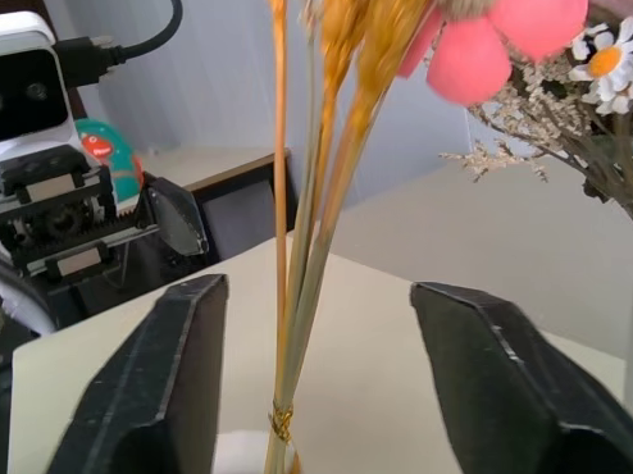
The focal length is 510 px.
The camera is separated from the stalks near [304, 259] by 10.9 centimeters.
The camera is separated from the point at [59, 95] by 21.7 centimeters.
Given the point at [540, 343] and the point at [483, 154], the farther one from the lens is the point at [483, 154].
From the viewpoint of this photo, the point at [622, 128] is 16.1 centimeters away.
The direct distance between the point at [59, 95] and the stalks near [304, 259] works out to 17.0 centimeters.
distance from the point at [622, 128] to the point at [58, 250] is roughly 21.9 centimeters
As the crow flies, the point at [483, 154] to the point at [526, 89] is 4.2 centimeters.
